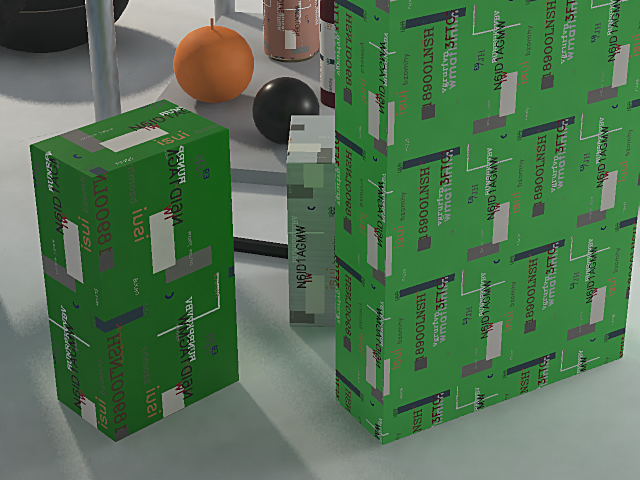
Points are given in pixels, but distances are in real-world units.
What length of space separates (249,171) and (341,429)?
1.152ft

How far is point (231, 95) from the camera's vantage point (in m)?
1.31

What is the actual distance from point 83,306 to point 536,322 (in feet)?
0.92

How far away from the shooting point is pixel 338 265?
2.918 feet

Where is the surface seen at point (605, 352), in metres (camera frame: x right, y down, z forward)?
(0.187, 0.074, 0.969)

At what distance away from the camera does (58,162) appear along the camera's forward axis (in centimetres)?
83.9

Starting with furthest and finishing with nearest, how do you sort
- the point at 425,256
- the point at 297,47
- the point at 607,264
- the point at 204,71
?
the point at 297,47 → the point at 204,71 → the point at 607,264 → the point at 425,256

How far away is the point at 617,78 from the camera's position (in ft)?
2.86

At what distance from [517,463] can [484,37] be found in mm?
256

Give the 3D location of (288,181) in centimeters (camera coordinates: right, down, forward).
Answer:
(-2.1, -3.8, 96.6)

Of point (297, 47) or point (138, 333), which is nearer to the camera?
point (138, 333)

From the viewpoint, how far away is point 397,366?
876mm

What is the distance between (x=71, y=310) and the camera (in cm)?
88.7

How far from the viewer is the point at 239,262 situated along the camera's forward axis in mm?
1099

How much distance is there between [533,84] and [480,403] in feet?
0.69

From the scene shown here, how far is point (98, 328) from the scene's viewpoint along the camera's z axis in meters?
0.87

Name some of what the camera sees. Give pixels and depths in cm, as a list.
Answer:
- box (138,264): 86.4 cm

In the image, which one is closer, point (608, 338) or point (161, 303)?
point (161, 303)
